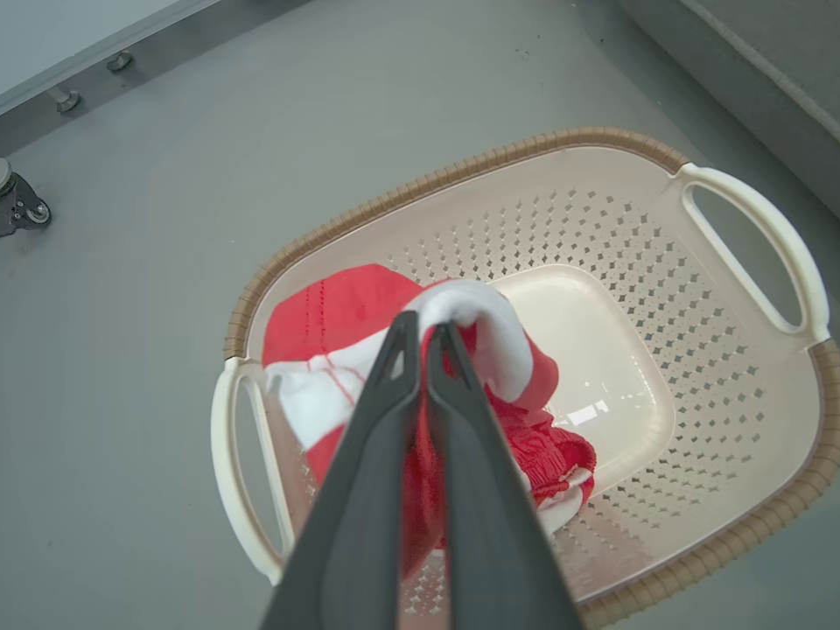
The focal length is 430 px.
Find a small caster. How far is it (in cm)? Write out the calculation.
Position in the image: (22, 205)
Endpoints: (10, 175), (22, 228)
Apparent size = sqrt((22 - 10)^2 + (228 - 175)^2) = 54 px
True size ≈ 6.1 cm
Distance = focal length * true size / apparent size = 430 * 6.1 / 54 = 48.6 cm
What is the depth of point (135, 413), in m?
0.430
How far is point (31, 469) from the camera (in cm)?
43.0
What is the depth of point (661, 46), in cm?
42.4
